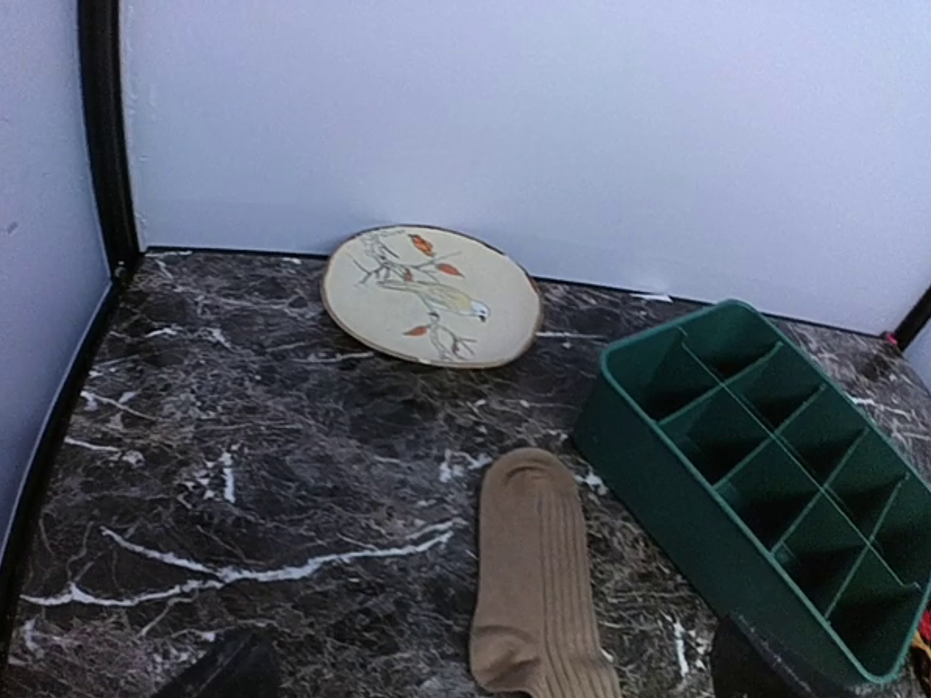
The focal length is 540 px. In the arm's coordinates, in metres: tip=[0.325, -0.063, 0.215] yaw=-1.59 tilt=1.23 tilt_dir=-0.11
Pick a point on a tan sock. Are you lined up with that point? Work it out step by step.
Tan sock: pixel (533, 641)
Going straight down, the gripper lands: below the picture
Error right in the picture ≈ 0.080 m
Error up in the picture ≈ 0.072 m
Picture right, in the arm's axes = (cos(yaw), sin(yaw)) = (cos(-1.59), sin(-1.59)) = (-0.019, -1.000)
Picture up, in the arm's axes = (-sin(yaw), cos(yaw)) = (1.000, -0.019)
Move = error right × picture right + error up × picture up = 0.080 × (-0.019, -1.000) + 0.072 × (1.000, -0.019) = (0.070, -0.081) m
New position = tip + move = (0.325, -0.063) + (0.070, -0.081) = (0.395, -0.144) m
Distance to move = √(0.070² + (-0.081)²) = 0.107 m
Lined up (within 0.02 m)? 0.107 ≥ 0.02, so no
